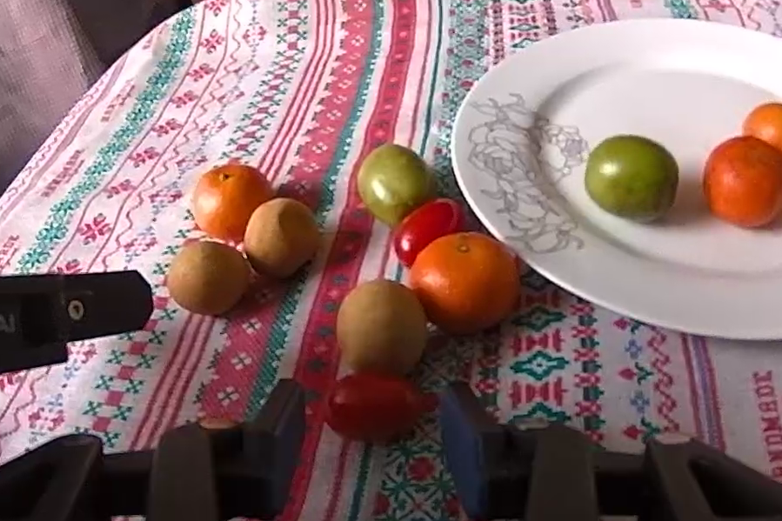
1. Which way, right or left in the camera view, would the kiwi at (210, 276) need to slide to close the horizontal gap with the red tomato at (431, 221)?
Right
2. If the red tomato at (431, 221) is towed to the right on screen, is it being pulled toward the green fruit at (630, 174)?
Yes
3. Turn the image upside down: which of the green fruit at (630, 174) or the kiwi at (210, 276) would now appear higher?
The kiwi
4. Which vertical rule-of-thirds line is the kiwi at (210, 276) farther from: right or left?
Right
